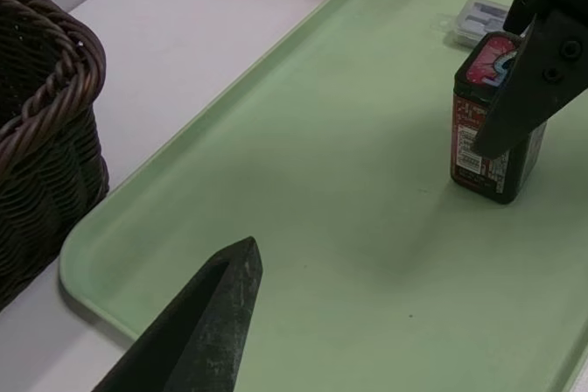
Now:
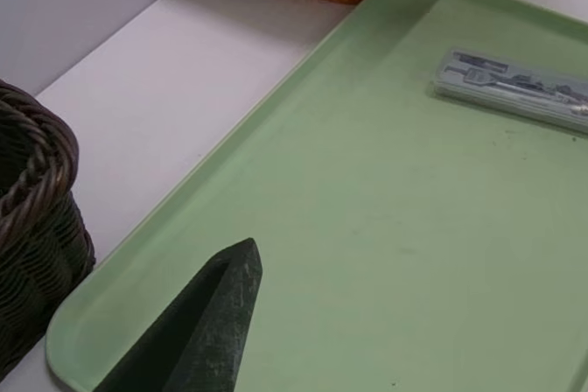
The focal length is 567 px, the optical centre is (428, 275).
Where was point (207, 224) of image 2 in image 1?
[223, 158]
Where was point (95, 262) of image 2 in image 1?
[109, 189]
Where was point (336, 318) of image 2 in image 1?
[353, 252]
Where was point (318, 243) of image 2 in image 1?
[335, 180]
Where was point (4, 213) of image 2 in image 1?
[30, 114]
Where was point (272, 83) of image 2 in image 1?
[290, 25]
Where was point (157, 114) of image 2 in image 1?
[173, 50]
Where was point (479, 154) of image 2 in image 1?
hidden
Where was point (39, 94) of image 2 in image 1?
hidden
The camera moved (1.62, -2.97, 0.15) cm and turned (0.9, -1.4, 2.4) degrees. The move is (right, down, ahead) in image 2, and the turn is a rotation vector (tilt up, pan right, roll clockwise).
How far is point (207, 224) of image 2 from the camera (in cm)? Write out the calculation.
Match in image 1: (223, 158)
Lens distortion: small
Without the rotation = (223, 158) rotated by (-0.9, 1.4, -2.4) degrees = (235, 176)
Shift in y = 176 - 224 = -48 px
Pixels from centre = 176 - 275 = -99 px
Depth = (focal length · move down - pixels from centre · move ahead) / shift = (567 · (-2.97) - (-99) · 0.15) / (-48) = (-1683.99 - (-14.85)) / (-48) = -1669.14 / (-48) = 34.8 cm
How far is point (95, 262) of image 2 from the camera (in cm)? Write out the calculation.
Match in image 1: (109, 189)
Lens distortion: small
Without the rotation = (109, 189) rotated by (-0.9, 1.4, -2.4) degrees = (125, 212)
Shift in y = 212 - 262 = -50 px
Pixels from centre = 212 - 275 = -63 px
Depth = (focal length · move down - pixels from centre · move ahead) / shift = (567 · (-2.97) - (-63) · 0.15) / (-50) = (-1683.99 - (-9.45)) / (-50) = -1674.54 / (-50) = 33.5 cm
